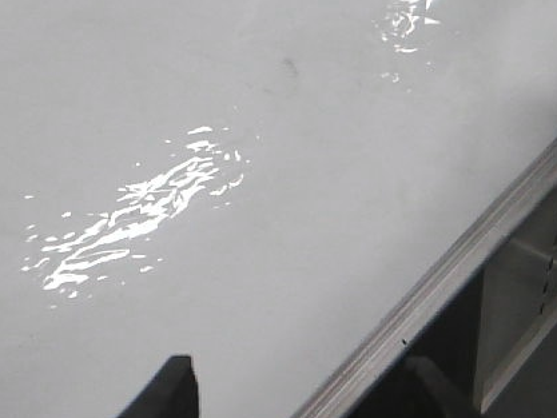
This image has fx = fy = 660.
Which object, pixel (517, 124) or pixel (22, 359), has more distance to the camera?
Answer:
pixel (517, 124)
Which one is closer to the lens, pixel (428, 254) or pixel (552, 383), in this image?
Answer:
pixel (428, 254)
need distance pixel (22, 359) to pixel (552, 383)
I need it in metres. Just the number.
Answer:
1.098
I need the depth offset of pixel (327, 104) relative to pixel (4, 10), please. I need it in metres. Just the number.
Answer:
0.062
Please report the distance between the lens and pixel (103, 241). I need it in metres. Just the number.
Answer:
0.266
